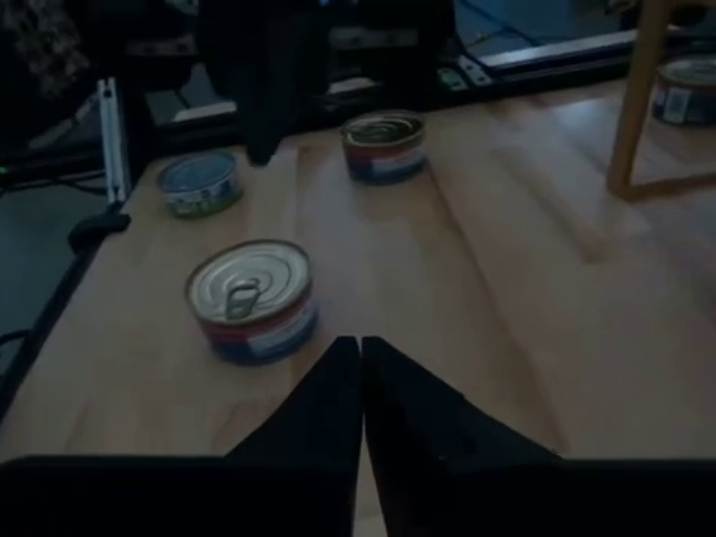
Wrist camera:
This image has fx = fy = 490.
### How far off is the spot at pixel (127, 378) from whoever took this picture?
12.3 in.

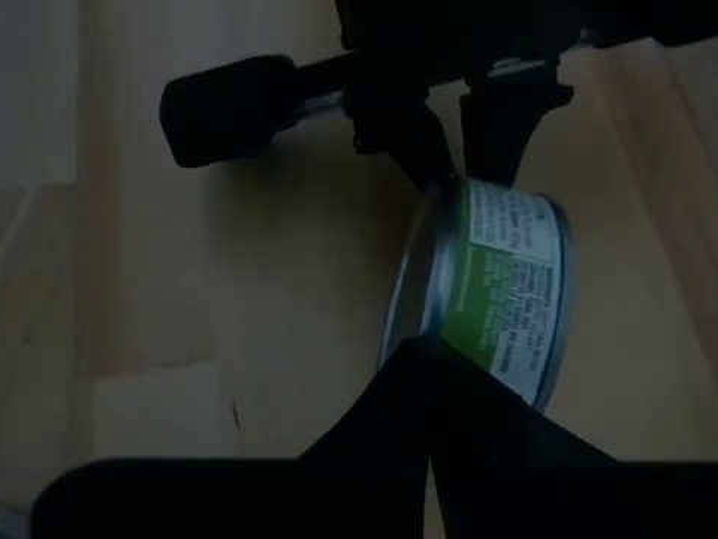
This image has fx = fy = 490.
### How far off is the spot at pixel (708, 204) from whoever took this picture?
9.2 in.

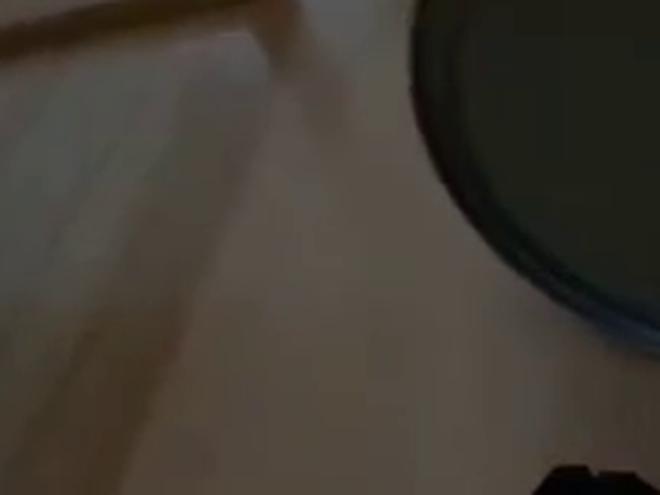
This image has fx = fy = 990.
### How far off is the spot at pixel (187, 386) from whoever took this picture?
7.9 in.

